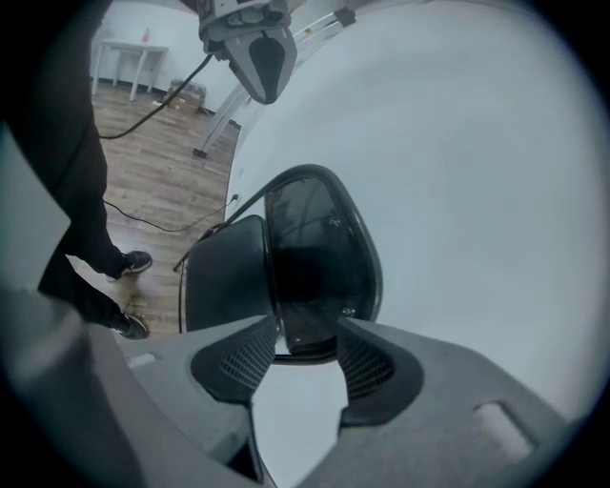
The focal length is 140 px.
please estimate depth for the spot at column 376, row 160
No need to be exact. 250 mm
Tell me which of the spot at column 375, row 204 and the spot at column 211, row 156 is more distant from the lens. the spot at column 211, row 156
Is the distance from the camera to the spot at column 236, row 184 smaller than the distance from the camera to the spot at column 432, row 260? no
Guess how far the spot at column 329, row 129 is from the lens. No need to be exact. 366 mm
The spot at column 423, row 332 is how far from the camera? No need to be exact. 149 mm
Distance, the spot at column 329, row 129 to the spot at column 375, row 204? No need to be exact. 311 mm
